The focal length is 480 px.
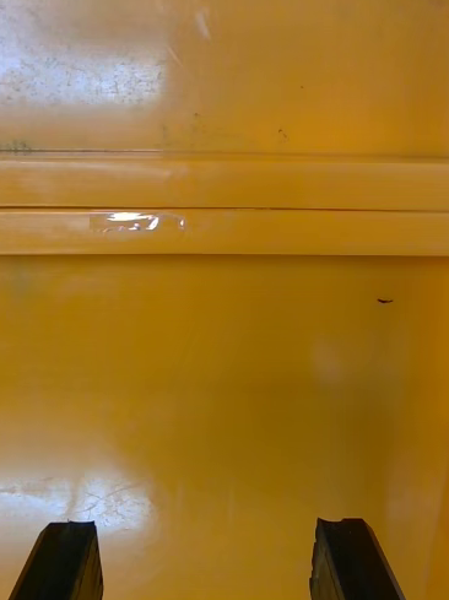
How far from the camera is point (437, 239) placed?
0.587 ft

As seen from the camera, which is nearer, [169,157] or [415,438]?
[169,157]

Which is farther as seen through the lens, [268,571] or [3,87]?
[268,571]

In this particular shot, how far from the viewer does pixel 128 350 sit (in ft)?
0.771

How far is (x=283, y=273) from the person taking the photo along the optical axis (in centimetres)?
23.3

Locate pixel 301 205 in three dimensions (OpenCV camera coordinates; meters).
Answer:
(0.027, -0.033, 0.171)

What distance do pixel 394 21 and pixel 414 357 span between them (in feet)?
0.516

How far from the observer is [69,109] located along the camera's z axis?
8.10 inches

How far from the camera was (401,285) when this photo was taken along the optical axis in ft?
0.790

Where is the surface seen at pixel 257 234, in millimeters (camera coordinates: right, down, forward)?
(12, -23, 174)

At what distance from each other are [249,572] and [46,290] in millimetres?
197

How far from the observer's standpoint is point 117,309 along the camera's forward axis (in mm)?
229

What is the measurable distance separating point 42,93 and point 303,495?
239 millimetres

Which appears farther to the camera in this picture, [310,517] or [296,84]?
[310,517]

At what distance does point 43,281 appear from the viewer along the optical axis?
8.76 inches

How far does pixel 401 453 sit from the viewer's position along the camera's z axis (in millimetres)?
265

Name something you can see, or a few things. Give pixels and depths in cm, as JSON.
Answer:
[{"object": "bare orange bin floor", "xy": [223, 419], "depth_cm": 24.9}]

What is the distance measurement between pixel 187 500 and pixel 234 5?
0.240 metres
